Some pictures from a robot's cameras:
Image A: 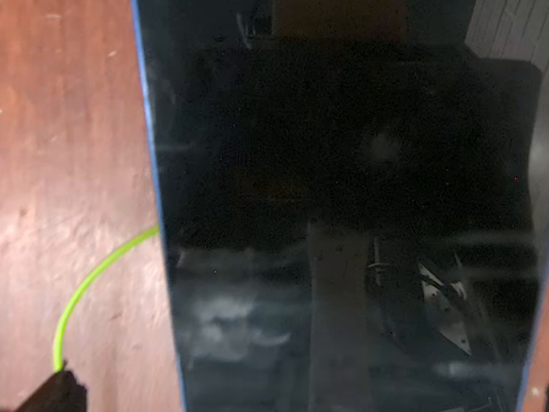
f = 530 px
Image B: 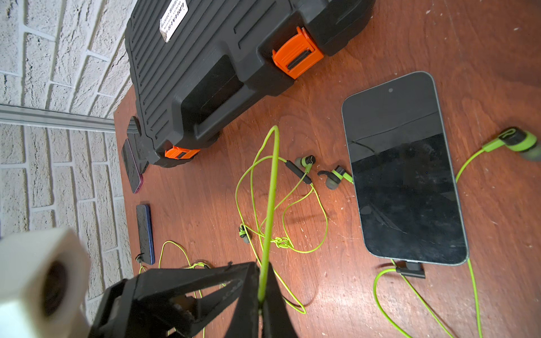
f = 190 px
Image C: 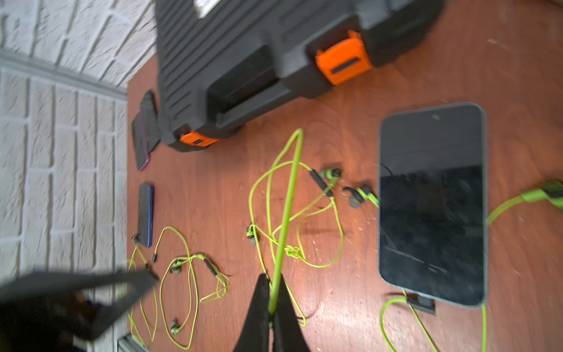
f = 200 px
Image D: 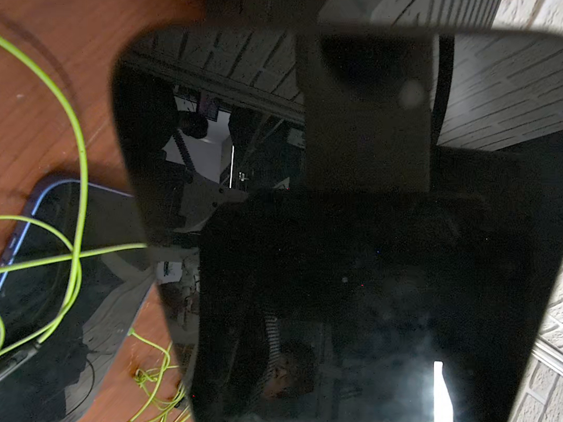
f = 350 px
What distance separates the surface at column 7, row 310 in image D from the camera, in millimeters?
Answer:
182 mm
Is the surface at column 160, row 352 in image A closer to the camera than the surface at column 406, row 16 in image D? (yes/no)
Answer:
Yes
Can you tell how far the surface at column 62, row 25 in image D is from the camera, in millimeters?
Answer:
153 mm
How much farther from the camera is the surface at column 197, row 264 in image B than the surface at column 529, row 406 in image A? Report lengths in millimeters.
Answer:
236 mm
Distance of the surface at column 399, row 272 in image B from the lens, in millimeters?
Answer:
167 mm
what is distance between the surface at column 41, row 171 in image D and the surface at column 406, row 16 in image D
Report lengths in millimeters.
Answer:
180 mm
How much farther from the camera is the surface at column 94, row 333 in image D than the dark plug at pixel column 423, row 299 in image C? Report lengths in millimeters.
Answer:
60 mm
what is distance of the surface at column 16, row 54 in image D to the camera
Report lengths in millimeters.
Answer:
141 mm
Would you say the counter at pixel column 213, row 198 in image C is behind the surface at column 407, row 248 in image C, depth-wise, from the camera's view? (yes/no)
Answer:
Yes
